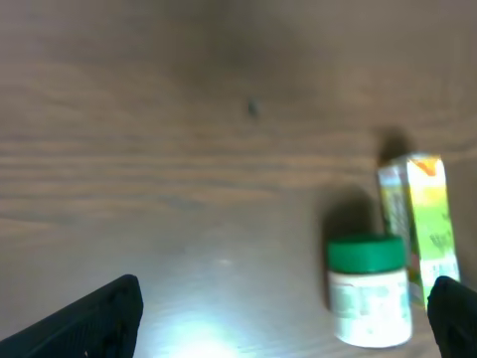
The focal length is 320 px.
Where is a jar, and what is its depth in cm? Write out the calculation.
Location: (367, 255)
Endpoints: (330, 294), (408, 287)
Apparent size = sqrt((408 - 330)**2 + (294 - 287)**2) = 78 px
True size ~ 6.5 cm
Depth = focal length * true size / apparent size = 320 * 6.5 / 78 = 26.7 cm
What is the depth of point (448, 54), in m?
0.369
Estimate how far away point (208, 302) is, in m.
0.286
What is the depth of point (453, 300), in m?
0.077
